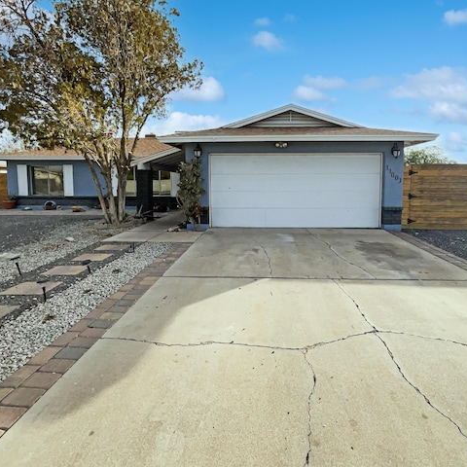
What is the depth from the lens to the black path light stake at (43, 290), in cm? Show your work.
Edges: (39, 280), (46, 301)
True size parallel to the image plane ≈ 27.0 cm
Apparent size = √((46 - 39)² + (301 - 280)²) = 22 px
Focal length ≈ 340 px
Distance = focal length × true size / apparent size = 340 × 27.0 / 22 = 417.3 cm
